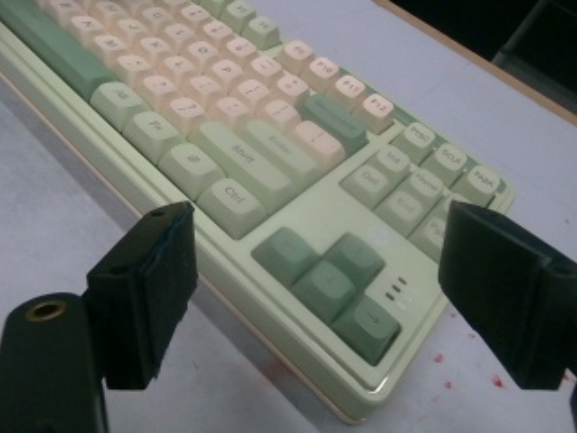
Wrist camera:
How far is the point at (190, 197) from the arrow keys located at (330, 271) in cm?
6.1cm
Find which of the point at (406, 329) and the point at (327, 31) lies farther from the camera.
The point at (327, 31)
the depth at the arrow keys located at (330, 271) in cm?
14.0cm
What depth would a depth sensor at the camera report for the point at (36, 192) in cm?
15.9cm
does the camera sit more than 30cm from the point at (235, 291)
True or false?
False
